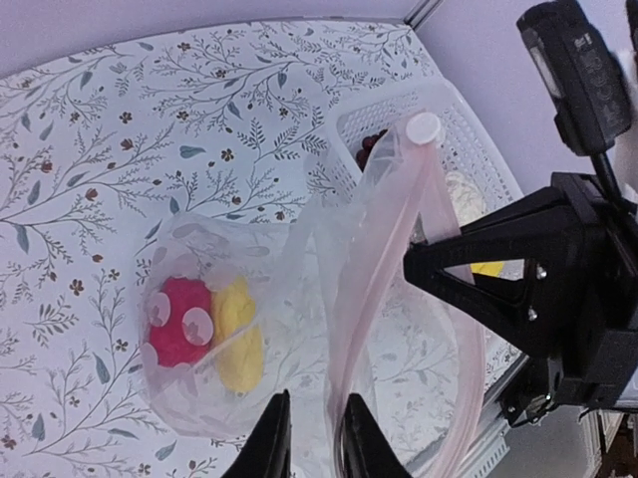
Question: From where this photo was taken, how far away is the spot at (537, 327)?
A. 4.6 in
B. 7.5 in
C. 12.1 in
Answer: A

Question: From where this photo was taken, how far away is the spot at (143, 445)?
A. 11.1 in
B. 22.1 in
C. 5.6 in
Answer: A

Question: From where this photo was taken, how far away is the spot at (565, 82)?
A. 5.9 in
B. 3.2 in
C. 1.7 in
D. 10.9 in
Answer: B

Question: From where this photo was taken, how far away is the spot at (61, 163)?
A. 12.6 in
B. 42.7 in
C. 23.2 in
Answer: A

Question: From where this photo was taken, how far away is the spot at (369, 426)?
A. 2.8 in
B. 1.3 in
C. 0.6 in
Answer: A

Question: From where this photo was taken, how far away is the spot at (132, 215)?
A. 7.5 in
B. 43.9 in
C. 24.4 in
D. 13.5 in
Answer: D

